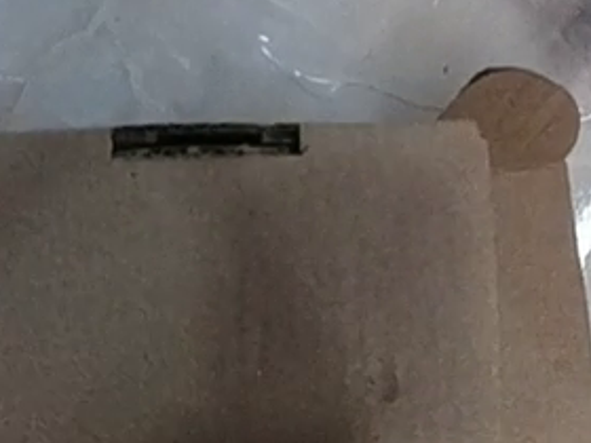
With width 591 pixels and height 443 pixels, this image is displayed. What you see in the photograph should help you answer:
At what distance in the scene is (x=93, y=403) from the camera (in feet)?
0.350

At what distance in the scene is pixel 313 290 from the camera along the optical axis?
114 mm

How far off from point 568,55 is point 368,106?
6.0cm

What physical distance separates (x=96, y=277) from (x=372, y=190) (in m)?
0.045

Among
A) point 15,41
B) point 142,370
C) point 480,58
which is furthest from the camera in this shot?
point 480,58

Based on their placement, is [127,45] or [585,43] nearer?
[127,45]

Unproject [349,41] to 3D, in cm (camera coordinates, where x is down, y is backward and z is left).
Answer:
(-4.4, -17.8, -1.4)

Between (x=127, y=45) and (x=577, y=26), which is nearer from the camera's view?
(x=127, y=45)

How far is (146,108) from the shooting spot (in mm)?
167

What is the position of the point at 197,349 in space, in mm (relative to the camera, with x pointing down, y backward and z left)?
(19, -110, 14)

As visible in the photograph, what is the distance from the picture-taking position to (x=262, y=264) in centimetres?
11.4

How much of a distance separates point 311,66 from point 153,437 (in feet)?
0.329

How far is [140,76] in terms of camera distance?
168mm

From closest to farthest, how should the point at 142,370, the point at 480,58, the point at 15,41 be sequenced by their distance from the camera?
1. the point at 142,370
2. the point at 15,41
3. the point at 480,58

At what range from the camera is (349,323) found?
115mm

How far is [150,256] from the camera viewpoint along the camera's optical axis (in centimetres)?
11.1

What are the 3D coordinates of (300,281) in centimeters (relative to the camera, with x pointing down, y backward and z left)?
(0.9, -11.4, -0.1)

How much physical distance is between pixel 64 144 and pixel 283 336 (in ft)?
0.147

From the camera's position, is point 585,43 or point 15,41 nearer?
point 15,41

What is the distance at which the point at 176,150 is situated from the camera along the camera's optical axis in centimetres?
11.4

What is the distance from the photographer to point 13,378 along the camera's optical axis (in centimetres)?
10.5

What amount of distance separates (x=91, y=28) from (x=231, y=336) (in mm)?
92
